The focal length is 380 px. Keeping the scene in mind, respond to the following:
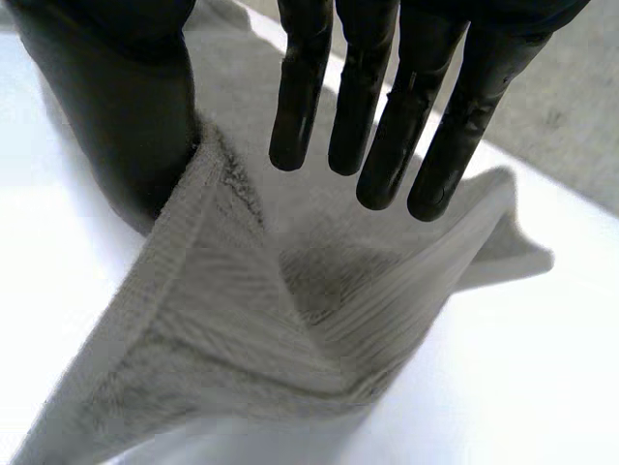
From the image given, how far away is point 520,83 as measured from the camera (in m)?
0.550

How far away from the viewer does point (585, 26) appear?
487mm

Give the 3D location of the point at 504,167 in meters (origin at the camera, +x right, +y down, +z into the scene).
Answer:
(0.283, -0.089, 0.542)

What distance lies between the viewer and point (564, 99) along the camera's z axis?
1.722 feet

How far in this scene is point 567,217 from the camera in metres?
0.470

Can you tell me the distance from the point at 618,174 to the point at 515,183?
0.492 feet

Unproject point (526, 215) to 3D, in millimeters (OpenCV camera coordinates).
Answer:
(254, -16, 435)

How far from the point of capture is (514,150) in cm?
58.4

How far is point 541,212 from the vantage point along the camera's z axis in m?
0.455

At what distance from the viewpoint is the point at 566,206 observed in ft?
1.639

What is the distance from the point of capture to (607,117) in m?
0.503

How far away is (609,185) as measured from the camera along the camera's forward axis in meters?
0.525

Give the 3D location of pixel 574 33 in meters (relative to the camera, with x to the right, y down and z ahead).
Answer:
(0.352, -0.257, 0.496)
